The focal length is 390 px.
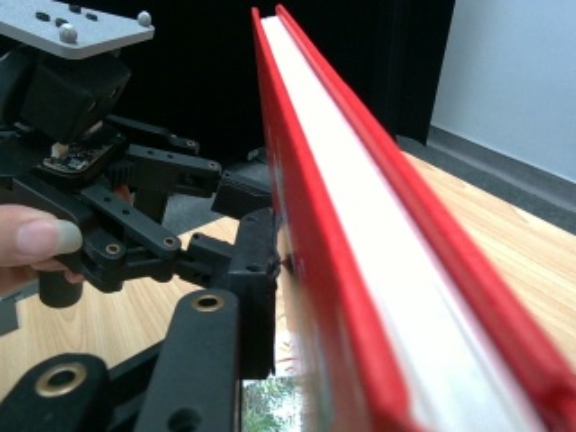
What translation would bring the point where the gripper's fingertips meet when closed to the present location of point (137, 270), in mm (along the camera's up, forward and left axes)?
(-15, 41, 65)

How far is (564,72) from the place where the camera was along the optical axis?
4.142 ft

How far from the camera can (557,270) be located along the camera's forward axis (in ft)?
1.23

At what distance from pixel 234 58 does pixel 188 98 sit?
0.22 m

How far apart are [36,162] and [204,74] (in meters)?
1.27

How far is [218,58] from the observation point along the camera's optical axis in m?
1.32

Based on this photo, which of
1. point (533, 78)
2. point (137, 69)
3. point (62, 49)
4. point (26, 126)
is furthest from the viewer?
point (533, 78)

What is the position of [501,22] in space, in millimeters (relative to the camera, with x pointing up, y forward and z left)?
(669, 1359, -736)

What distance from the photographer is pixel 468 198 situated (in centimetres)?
47.3

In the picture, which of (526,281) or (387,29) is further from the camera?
(387,29)

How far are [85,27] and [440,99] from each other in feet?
5.82

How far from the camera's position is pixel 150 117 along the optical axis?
1.29m

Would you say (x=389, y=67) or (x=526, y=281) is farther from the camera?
(x=389, y=67)

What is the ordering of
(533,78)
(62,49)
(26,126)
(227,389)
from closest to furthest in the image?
(227,389) → (62,49) → (26,126) → (533,78)

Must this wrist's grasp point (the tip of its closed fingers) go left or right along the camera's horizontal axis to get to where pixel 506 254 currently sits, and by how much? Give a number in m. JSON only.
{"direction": "right", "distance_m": 0.212}

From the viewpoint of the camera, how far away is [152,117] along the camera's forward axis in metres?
1.30

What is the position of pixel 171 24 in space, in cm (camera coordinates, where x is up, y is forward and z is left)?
(58.1, 117.0, 35.2)

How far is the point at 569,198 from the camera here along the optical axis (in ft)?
4.60

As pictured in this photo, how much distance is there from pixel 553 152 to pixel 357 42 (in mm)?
809

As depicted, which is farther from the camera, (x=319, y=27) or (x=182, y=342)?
(x=319, y=27)

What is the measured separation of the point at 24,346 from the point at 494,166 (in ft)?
5.52

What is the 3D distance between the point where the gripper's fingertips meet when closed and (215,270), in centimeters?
6.7

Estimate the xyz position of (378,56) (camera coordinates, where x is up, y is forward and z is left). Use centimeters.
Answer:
(58.2, 143.2, -33.1)

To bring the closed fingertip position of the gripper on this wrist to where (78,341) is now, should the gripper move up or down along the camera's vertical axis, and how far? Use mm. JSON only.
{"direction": "down", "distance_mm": 105}

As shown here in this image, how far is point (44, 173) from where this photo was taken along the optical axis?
0.512ft

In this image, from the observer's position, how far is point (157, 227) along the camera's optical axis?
0.16 m

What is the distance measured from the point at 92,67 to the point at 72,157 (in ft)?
0.13
